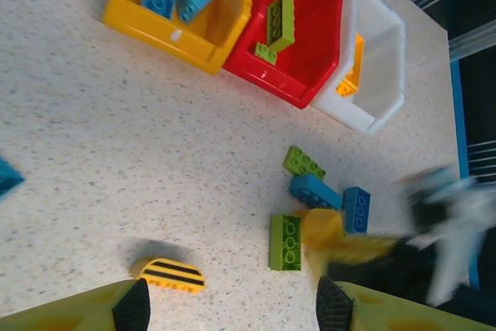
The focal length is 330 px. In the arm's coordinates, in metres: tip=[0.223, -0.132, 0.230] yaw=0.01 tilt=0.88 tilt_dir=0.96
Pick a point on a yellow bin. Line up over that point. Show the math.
Yellow bin: pixel (205, 41)
Spot straight below the gripper: (86, 262)
Error right in the picture ≈ 0.081 m
Error up in the picture ≈ 0.211 m
Picture right, in the arm's axes = (cos(yaw), sin(yaw)) = (cos(0.01), sin(0.01)) = (1.000, 0.010)
Picture up, in the arm's axes = (-sin(yaw), cos(yaw)) = (-0.010, 1.000)
Move = error right × picture right + error up × picture up = 0.081 × (1.000, 0.010) + 0.211 × (-0.010, 1.000) = (0.079, 0.212) m
Target = tip + move = (0.223, -0.132) + (0.079, 0.212) = (0.302, 0.080) m
Length of the move = √(0.079² + 0.212²) = 0.226 m
Lined up already (within 0.02 m)? 0.226 ≥ 0.02, so no
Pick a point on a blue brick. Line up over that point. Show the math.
Blue brick: pixel (306, 187)
Spot straight below the gripper: (86, 262)
Error right in the picture ≈ 0.231 m
Error up in the picture ≈ 0.084 m
Picture right, in the arm's axes = (cos(yaw), sin(yaw)) = (cos(0.01), sin(0.01)) = (1.000, 0.010)
Picture up, in the arm's axes = (-sin(yaw), cos(yaw)) = (-0.010, 1.000)
Move = error right × picture right + error up × picture up = 0.231 × (1.000, 0.010) + 0.084 × (-0.010, 1.000) = (0.230, 0.086) m
Target = tip + move = (0.223, -0.132) + (0.230, 0.086) = (0.453, -0.046) m
Length of the move = √(0.230² + 0.086²) = 0.246 m
Lined up already (within 0.02 m)? 0.246 ≥ 0.02, so no
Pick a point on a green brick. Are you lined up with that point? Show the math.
Green brick: pixel (285, 247)
Spot straight below the gripper: (86, 262)
Error right in the picture ≈ 0.207 m
Error up in the picture ≈ 0.014 m
Picture right, in the arm's axes = (cos(yaw), sin(yaw)) = (cos(0.01), sin(0.01)) = (1.000, 0.010)
Picture up, in the arm's axes = (-sin(yaw), cos(yaw)) = (-0.010, 1.000)
Move = error right × picture right + error up × picture up = 0.207 × (1.000, 0.010) + 0.014 × (-0.010, 1.000) = (0.207, 0.016) m
Target = tip + move = (0.223, -0.132) + (0.207, 0.016) = (0.430, -0.116) m
Length of the move = √(0.207² + 0.016²) = 0.208 m
Lined up (within 0.02 m)? 0.208 ≥ 0.02, so no
